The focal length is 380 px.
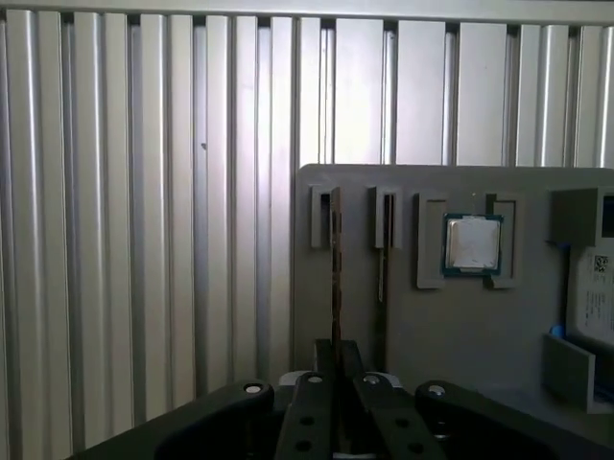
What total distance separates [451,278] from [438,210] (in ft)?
0.148

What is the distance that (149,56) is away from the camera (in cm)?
23.0

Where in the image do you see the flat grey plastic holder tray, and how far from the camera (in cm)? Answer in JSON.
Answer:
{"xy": [423, 327], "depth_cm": 23.8}

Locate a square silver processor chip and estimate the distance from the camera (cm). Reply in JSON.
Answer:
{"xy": [472, 243], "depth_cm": 22.4}

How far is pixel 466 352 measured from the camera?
0.240 m

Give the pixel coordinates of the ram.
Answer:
(334, 278)

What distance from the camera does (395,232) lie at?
21.3 centimetres

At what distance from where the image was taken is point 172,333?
24.1 centimetres

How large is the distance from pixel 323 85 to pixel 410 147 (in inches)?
2.61

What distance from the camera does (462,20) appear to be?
236 millimetres

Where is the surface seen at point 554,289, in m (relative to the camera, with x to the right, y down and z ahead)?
(0.157, 0.035, 0.239)

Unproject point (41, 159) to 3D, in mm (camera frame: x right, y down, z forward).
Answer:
(-165, -47, 232)

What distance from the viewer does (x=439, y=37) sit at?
0.772 feet

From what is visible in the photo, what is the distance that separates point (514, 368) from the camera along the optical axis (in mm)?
242

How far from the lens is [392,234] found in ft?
0.707

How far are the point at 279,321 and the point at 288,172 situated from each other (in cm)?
9.5

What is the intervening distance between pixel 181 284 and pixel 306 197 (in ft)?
0.314
